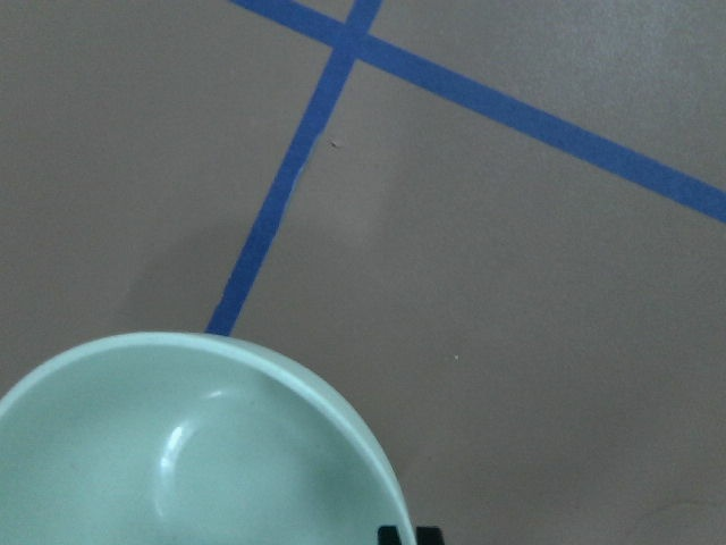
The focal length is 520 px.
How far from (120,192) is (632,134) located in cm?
20.0

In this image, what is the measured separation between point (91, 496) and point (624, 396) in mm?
195

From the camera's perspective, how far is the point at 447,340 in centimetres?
20.0

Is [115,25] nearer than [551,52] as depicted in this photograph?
No

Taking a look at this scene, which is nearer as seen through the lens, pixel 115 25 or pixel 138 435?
pixel 138 435

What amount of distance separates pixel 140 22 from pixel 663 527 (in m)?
0.282

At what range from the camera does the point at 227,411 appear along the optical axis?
0.193m

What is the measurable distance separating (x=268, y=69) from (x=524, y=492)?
190mm

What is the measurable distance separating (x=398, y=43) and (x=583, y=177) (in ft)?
0.281

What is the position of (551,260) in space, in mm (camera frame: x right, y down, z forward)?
(70, -4, 194)

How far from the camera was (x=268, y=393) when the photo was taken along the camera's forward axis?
191 millimetres

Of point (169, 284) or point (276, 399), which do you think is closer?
point (276, 399)

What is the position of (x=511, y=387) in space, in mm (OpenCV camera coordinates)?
(56, 44, 198)

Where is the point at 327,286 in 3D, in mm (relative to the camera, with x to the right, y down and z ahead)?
(-14, 6, 206)

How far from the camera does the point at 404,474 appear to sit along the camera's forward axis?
202mm

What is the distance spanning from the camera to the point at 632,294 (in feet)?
0.627

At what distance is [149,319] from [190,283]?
0.92 inches

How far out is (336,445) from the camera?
18.7cm

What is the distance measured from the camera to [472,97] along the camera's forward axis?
0.644 ft

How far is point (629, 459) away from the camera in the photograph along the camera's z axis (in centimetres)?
19.3

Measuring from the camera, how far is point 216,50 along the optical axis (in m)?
0.208
